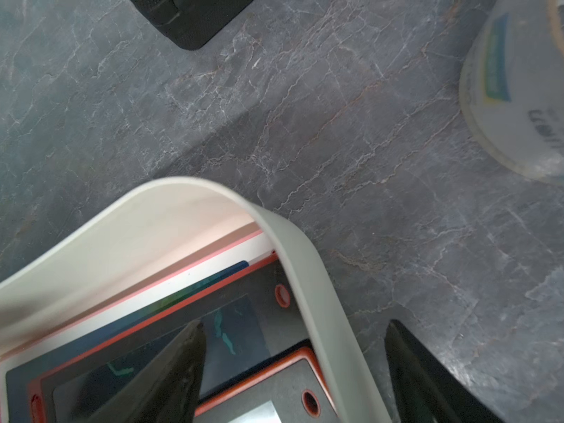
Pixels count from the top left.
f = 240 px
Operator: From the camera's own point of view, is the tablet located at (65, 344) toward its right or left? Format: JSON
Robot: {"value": "left"}
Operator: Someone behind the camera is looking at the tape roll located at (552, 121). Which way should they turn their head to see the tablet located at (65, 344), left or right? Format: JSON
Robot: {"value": "left"}
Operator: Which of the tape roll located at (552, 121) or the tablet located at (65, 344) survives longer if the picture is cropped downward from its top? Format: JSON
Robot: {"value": "the tablet"}
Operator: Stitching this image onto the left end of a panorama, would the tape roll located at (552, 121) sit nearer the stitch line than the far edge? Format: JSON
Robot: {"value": "yes"}
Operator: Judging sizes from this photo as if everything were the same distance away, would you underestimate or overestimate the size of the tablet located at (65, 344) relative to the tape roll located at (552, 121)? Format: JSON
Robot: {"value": "underestimate"}
